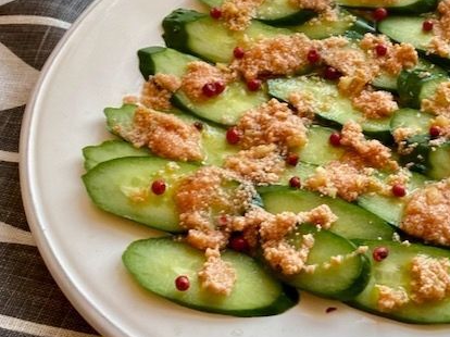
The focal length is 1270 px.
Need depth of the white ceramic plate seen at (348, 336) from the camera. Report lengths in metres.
0.486

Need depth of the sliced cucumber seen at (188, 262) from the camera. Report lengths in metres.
0.496

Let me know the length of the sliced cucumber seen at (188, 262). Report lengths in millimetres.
69

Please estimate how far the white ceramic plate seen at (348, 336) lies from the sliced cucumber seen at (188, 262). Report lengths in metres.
0.069

